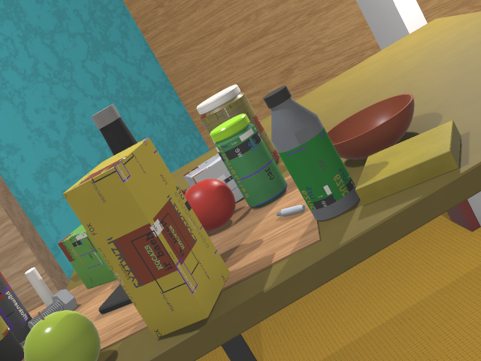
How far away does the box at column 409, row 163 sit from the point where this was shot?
Approximately 761 mm.
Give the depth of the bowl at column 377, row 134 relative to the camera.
Approximately 894 mm.
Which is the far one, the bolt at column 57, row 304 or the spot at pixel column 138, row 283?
The bolt at column 57, row 304.
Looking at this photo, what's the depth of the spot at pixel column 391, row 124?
Approximately 892 mm.
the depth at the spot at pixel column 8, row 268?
Approximately 2972 mm.
